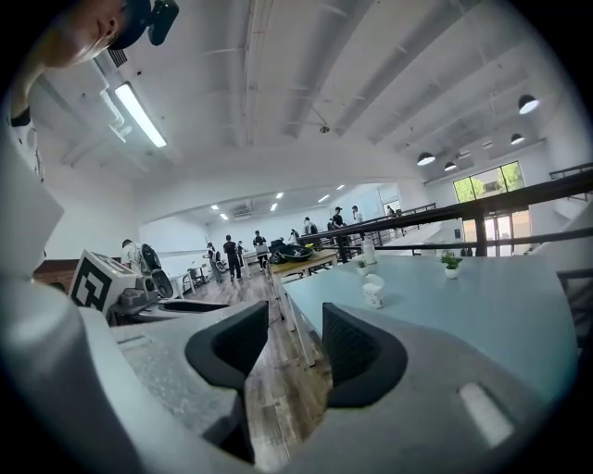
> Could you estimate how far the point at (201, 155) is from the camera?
264.8 centimeters
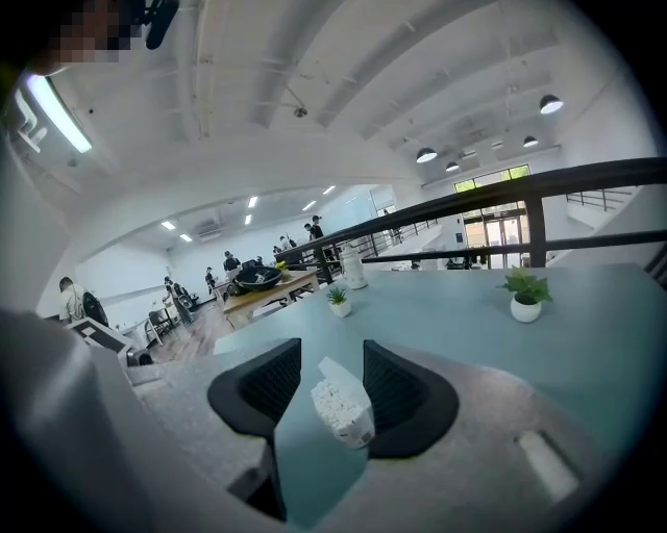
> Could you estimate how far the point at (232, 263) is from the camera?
420.3 centimeters
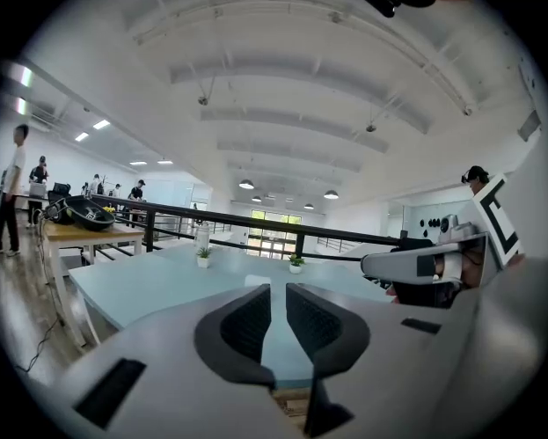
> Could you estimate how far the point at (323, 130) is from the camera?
314.6 centimeters
